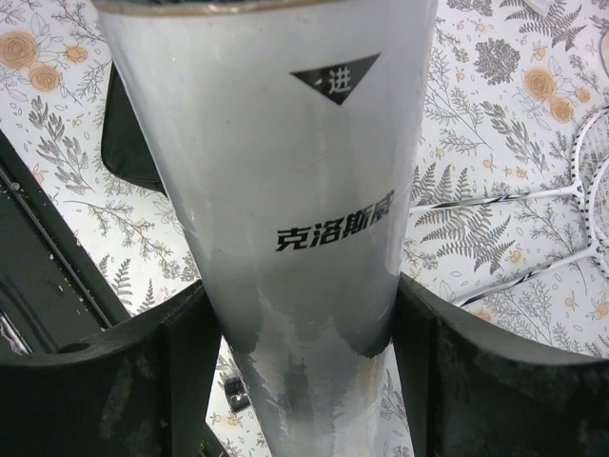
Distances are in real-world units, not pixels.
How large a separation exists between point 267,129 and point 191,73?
14 mm

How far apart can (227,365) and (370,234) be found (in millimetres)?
314

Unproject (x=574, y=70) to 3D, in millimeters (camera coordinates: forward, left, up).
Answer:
(452, -326, 198)

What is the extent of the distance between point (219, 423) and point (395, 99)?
0.360 meters

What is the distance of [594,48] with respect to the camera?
0.461 m

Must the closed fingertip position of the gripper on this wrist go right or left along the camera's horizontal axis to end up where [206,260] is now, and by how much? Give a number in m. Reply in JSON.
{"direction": "left", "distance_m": 0.023}

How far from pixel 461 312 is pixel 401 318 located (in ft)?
0.093

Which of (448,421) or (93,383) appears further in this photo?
(448,421)

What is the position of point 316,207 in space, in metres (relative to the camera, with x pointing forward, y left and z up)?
(0.072, -0.002, 0.005)

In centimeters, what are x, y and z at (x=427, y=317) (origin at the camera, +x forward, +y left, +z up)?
(9.8, -3.1, -2.2)

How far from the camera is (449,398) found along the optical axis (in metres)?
0.083

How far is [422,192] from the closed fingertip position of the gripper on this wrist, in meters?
0.292

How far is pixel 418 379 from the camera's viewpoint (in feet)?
0.347

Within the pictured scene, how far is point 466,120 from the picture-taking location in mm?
424

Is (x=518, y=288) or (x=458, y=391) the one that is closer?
(x=458, y=391)

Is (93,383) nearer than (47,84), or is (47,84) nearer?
(93,383)

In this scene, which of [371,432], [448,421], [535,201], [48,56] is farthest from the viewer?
[535,201]

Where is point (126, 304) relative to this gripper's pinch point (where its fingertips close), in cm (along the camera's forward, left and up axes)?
(20.2, 17.1, -4.8)

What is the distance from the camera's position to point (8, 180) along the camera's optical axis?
0.354 m

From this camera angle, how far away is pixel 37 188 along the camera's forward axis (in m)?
0.356

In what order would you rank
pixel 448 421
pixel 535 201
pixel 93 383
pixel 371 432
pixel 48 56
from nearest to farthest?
pixel 93 383 → pixel 448 421 → pixel 371 432 → pixel 48 56 → pixel 535 201

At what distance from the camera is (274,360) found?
10.9cm

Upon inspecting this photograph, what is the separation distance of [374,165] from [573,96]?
0.509 m

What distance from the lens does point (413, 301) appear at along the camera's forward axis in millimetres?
112

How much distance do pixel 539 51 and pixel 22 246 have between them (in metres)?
0.606

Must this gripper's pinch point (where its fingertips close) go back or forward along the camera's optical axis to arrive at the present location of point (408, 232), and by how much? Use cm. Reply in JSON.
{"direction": "forward", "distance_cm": 24.7}

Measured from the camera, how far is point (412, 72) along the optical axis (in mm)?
67
